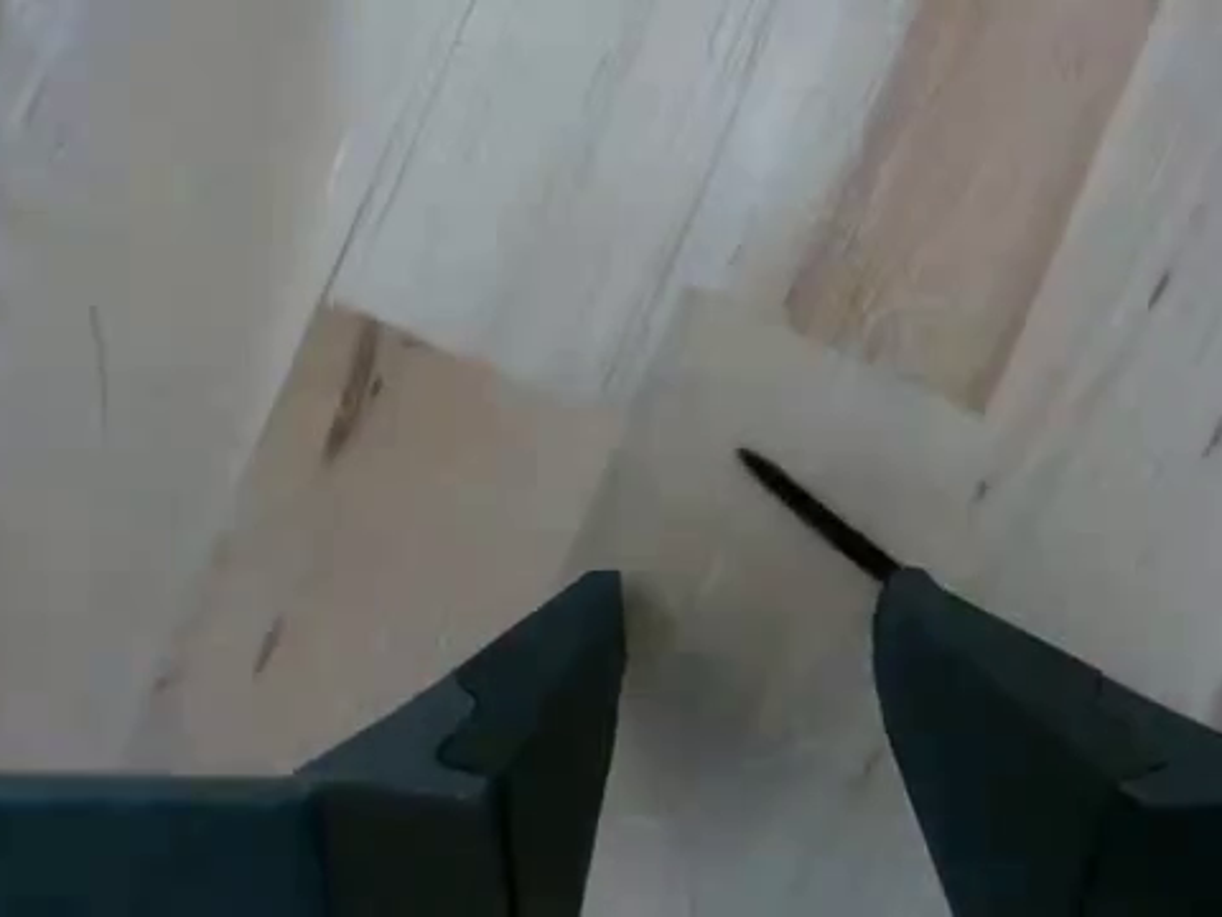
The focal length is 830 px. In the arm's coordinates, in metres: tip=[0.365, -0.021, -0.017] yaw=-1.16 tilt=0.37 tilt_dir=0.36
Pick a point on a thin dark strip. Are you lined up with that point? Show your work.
Thin dark strip: at (813, 518)
Spot straight below the gripper: (742, 610)
Offset right in the picture ≈ 0.007 m
Offset up in the picture ≈ 0.012 m
Picture right, in the arm's axes = (cos(yaw), sin(yaw)) = (cos(-1.16), sin(-1.16)) = (0.399, -0.917)
Picture up, in the arm's axes = (-sin(yaw), cos(yaw)) = (0.917, 0.399)
Move = offset right · picture right + offset up · picture up = 0.007 · (0.399, -0.917) + 0.012 · (0.917, 0.399) = (0.014, -0.002) m
Goal = tip + move = (0.365, -0.021) + (0.014, -0.002) = (0.379, -0.023) m
Length of the move = √(0.014² + (-0.002)²) = 0.014 m
Lined up (within 0.02 m)? 0.014 < 0.02, so yes
